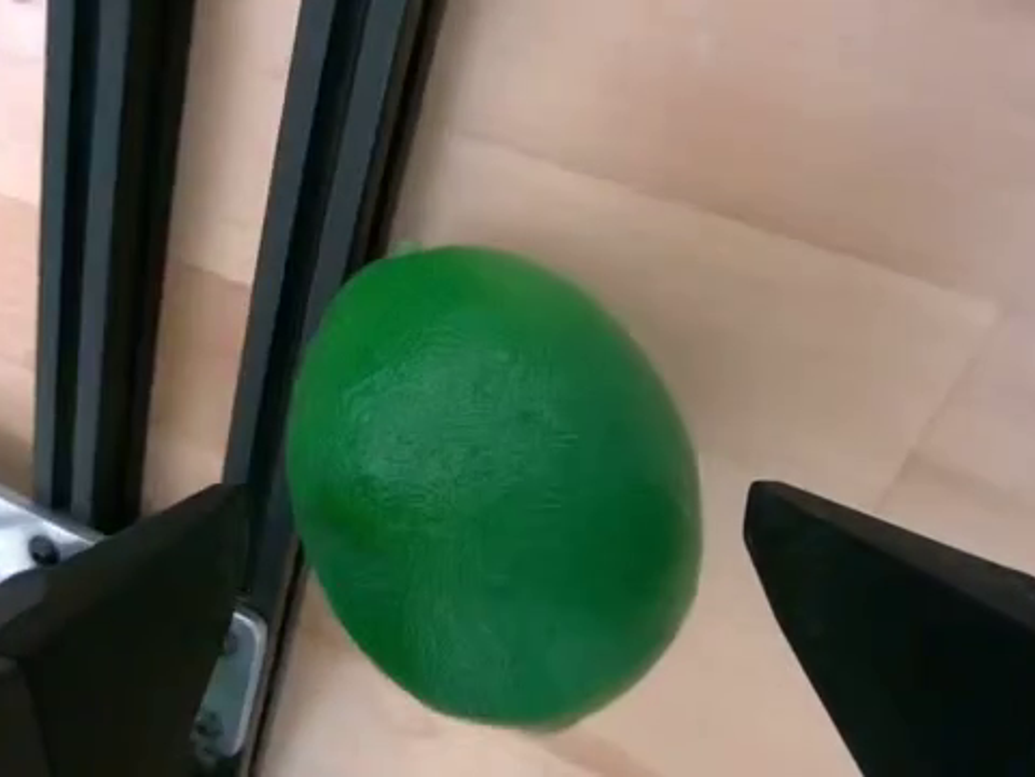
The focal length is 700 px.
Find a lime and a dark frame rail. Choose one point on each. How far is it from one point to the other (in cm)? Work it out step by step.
Lime: at (486, 508), depth: about 9.6 cm
Dark frame rail: at (326, 257), depth: about 13.7 cm
Offset in the image plane: about 5.1 cm
Depth offset = 13.7 - 9.6 = 4.1 cm
Total distance = sqrt(offset in the image plane^2 + depth offset^2) = sqrt(5.1^2 + 4.1^2) = 6.5 cm
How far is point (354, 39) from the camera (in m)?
0.123
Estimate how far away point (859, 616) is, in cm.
8.1
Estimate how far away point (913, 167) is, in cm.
11.6
